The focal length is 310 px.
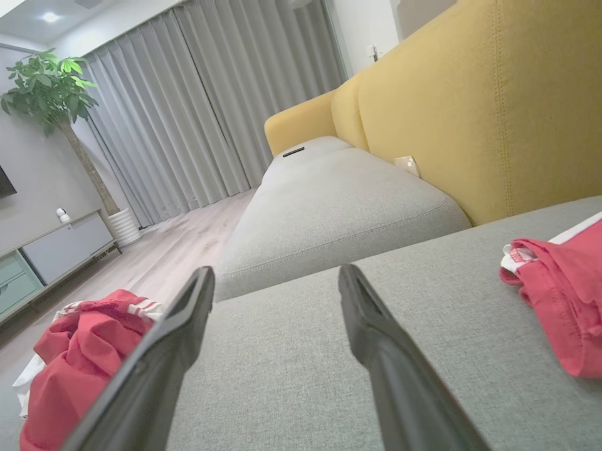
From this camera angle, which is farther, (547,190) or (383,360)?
(547,190)

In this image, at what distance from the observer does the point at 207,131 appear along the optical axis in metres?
3.623

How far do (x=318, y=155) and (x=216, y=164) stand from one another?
7.975 feet

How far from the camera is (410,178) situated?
790mm

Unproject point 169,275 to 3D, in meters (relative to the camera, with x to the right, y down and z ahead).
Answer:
(-0.806, 0.304, 1.814)

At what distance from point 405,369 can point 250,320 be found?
313 mm

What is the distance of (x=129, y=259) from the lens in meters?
2.567

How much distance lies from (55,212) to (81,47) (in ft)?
6.472

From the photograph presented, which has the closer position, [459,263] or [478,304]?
[478,304]

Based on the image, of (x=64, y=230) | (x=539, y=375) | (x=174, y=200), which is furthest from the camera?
(x=174, y=200)

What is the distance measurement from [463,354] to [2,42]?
4196 millimetres

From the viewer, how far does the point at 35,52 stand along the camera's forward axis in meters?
3.050

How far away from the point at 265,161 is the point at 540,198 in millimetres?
3407

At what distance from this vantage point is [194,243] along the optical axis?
2.336m

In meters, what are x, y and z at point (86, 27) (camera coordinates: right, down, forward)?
(-2.342, -2.174, 3.258)

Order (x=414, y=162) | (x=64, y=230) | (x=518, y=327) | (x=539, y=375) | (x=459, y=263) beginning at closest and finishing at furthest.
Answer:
(x=539, y=375) → (x=518, y=327) → (x=459, y=263) → (x=414, y=162) → (x=64, y=230)

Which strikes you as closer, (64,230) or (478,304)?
(478,304)

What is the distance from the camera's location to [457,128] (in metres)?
0.613

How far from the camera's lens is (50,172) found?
280.1 centimetres

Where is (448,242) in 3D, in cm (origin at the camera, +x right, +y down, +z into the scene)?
(18.5, 2.2, 40.5)

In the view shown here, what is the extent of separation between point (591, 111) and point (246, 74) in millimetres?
3479

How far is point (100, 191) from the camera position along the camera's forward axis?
3.111 metres

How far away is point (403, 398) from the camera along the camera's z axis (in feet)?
0.211
